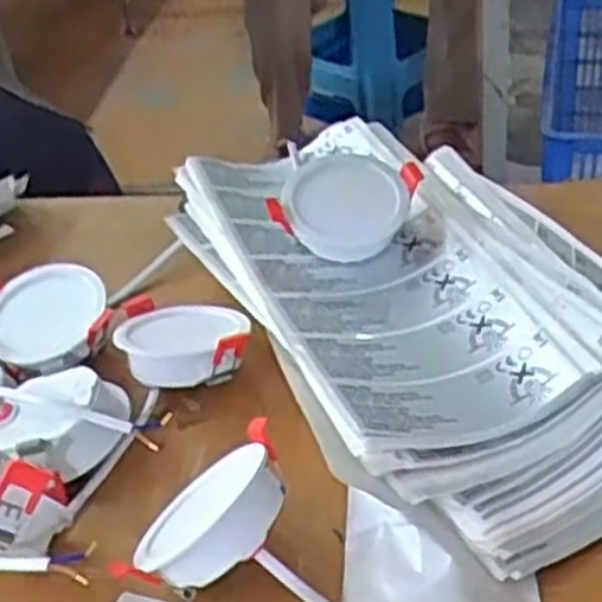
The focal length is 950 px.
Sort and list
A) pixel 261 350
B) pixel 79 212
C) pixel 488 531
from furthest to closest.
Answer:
pixel 79 212
pixel 261 350
pixel 488 531

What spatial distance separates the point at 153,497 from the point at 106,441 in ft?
0.119

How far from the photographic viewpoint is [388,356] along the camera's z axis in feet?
1.558

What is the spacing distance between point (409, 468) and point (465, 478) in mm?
28

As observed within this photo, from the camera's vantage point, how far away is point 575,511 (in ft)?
1.379

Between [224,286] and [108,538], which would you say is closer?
[108,538]

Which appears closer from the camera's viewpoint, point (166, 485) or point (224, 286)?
point (166, 485)

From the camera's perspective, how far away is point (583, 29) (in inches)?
87.93

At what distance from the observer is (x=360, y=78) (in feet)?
7.920

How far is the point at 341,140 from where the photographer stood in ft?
2.175

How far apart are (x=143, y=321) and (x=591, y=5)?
190.5 centimetres

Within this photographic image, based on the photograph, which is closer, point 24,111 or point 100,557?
point 100,557

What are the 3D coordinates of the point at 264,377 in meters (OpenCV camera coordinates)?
(-0.020, 0.042, 0.525)

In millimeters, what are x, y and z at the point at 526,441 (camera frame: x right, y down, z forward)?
(105, 65, 433)

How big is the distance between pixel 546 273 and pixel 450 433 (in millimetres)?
120

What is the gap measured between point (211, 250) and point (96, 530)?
0.204 meters

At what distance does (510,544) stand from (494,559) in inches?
0.43

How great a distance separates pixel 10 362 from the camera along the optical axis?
53.7cm

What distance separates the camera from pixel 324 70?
7.636 feet

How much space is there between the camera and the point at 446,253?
53.4cm

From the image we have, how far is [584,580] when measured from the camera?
0.399m

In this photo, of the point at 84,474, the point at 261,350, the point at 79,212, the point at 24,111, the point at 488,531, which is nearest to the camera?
the point at 488,531

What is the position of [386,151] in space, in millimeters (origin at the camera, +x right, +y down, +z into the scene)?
(57, -99, 627)
